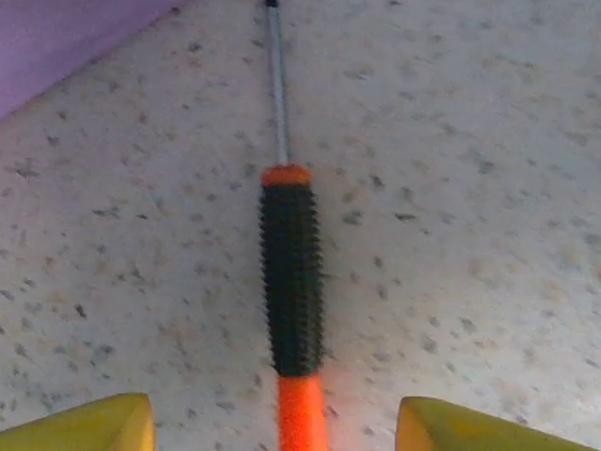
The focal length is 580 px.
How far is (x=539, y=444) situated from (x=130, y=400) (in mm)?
57

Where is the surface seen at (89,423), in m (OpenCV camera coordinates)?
(-0.029, 0.027, 0.078)

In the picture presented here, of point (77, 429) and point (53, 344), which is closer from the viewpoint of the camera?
point (77, 429)

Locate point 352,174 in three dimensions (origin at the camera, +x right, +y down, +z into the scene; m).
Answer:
(0.012, -0.012, 0.133)

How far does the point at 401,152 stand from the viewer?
0.433 ft

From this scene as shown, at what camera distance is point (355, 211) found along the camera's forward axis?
0.439 ft

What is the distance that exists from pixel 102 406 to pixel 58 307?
0.222ft

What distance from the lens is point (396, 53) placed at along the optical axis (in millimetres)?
130

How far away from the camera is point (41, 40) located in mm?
104

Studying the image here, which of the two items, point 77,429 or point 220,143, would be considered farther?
point 220,143

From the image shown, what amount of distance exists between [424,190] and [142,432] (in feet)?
0.26

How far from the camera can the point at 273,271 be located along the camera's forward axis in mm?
125

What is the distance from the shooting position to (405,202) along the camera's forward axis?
0.436 ft

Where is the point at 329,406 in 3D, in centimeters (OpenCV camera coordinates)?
(0.7, 4.3, 13.9)

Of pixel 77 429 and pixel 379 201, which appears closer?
pixel 77 429

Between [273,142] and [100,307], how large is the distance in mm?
60

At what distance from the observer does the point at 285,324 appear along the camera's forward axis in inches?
4.95

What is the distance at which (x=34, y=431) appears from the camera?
7.4 cm

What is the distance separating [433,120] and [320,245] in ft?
0.13

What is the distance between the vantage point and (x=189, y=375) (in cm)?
14.1

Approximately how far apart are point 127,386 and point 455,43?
0.372 ft
